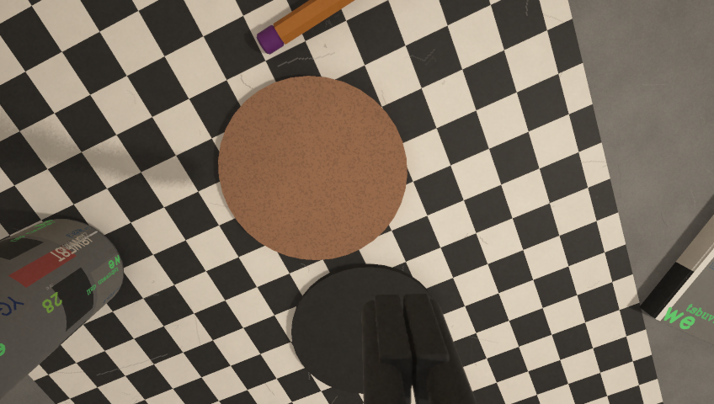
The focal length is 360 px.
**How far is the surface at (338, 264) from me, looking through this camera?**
About 20.3 cm

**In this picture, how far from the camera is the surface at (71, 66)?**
About 16.9 cm

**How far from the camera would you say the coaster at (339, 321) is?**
About 21.0 cm

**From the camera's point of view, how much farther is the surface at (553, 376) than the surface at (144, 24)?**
About 6.6 cm

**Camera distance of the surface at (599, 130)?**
About 18.3 cm

